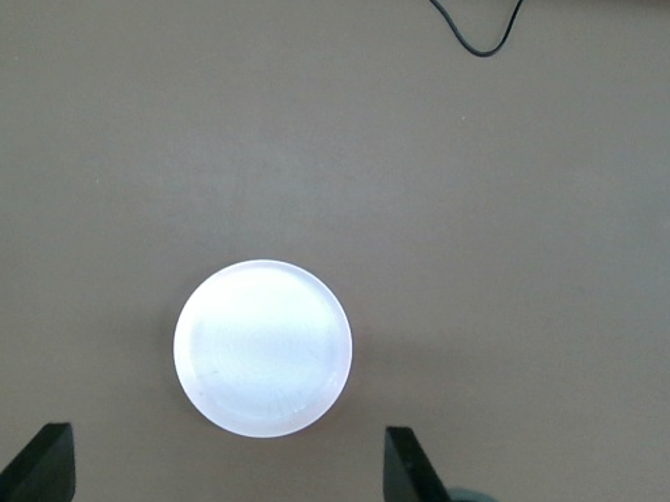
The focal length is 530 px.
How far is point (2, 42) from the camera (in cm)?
56.8
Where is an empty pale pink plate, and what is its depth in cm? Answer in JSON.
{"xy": [261, 347], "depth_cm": 55.6}
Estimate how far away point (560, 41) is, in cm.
55.6
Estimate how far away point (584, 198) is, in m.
0.556
